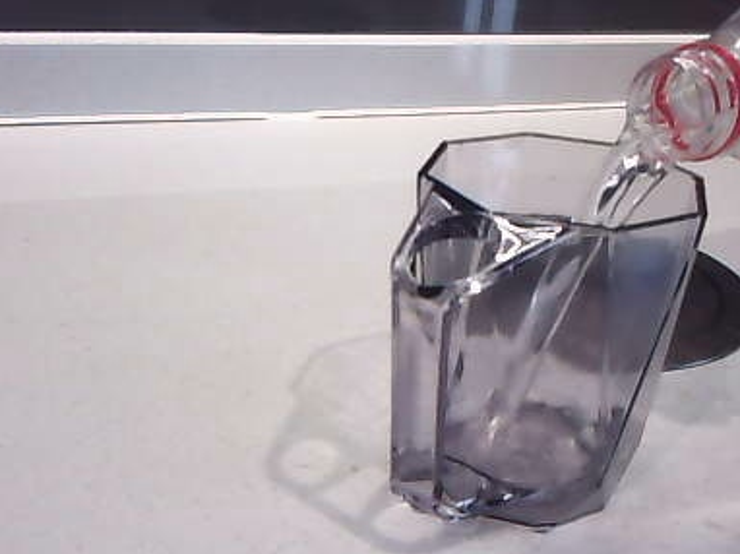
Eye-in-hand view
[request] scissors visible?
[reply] no
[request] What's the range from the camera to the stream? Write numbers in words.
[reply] twenty-seven centimetres
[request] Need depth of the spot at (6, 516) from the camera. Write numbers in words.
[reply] twenty-six centimetres
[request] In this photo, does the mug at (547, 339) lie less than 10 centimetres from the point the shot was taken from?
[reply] no
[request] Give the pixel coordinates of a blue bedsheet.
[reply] not in this picture
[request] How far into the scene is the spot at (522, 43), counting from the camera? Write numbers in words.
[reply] seventy centimetres
